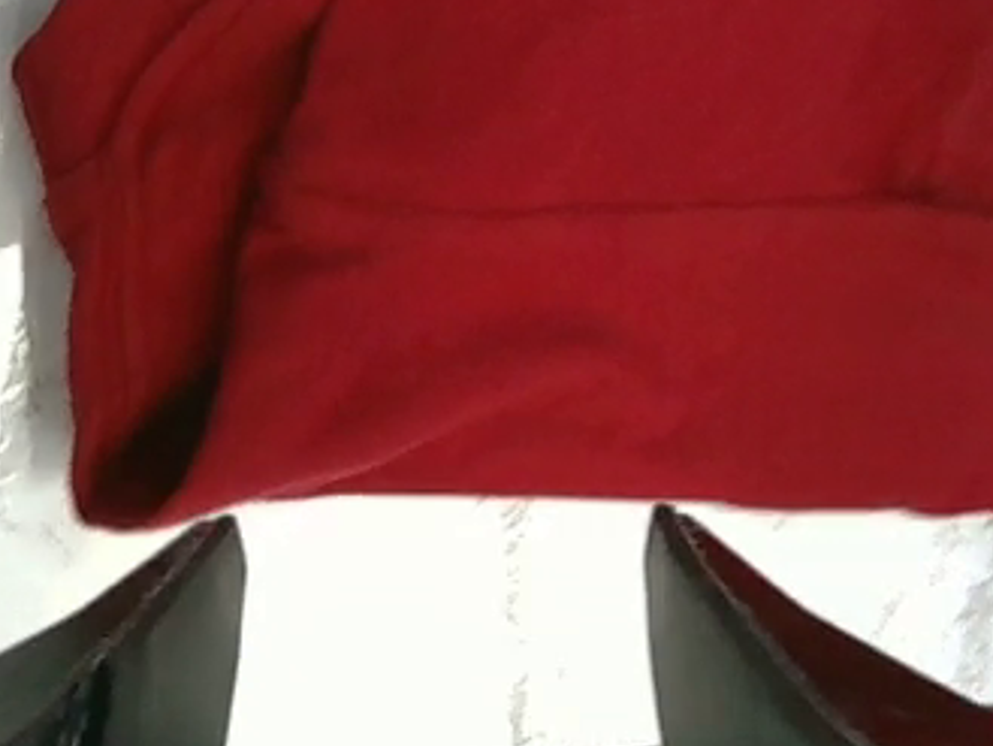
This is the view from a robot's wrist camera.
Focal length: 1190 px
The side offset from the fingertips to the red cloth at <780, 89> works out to 0.083 metres right.
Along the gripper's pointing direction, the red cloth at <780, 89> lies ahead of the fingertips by 0.164 metres.
